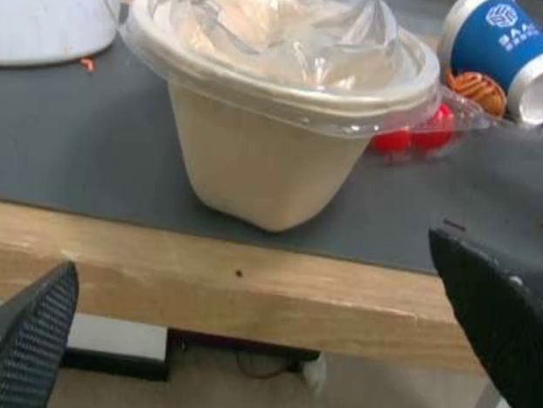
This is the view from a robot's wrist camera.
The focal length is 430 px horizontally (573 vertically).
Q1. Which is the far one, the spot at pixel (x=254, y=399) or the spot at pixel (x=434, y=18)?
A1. the spot at pixel (x=434, y=18)

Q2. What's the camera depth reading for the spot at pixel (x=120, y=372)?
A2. 1044 mm

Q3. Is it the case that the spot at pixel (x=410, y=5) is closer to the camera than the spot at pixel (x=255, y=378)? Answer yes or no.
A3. no

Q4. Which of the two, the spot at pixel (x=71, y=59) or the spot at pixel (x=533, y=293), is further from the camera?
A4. the spot at pixel (x=71, y=59)

